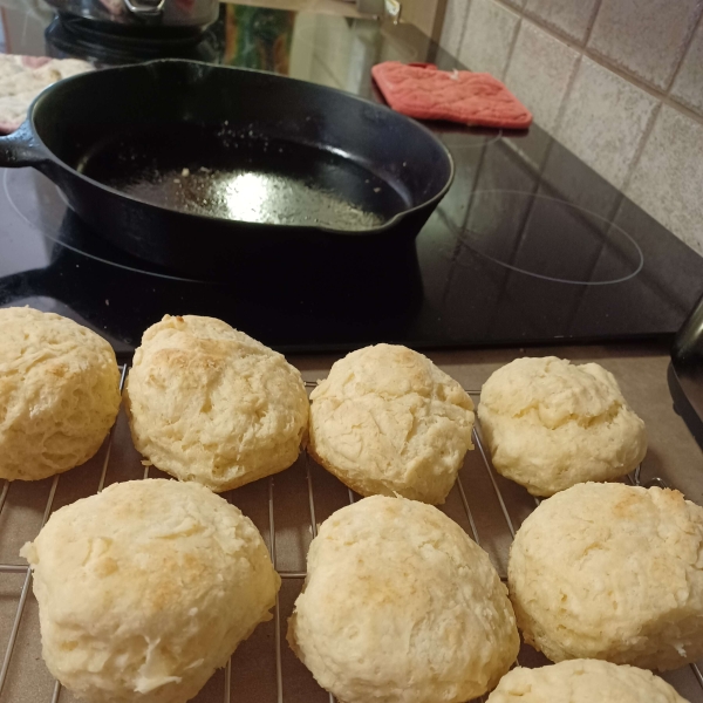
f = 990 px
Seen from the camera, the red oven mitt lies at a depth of 1.024 m.
